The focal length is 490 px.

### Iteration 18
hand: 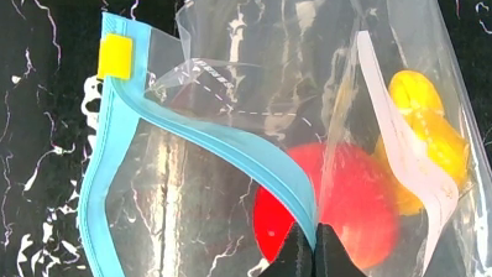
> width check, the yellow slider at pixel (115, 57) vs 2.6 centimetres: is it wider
no
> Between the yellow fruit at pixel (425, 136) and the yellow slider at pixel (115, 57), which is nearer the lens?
the yellow slider

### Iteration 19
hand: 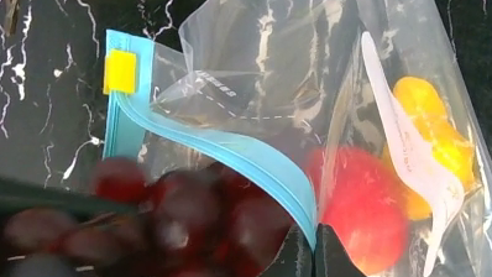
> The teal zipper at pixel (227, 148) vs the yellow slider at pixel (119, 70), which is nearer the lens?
the teal zipper
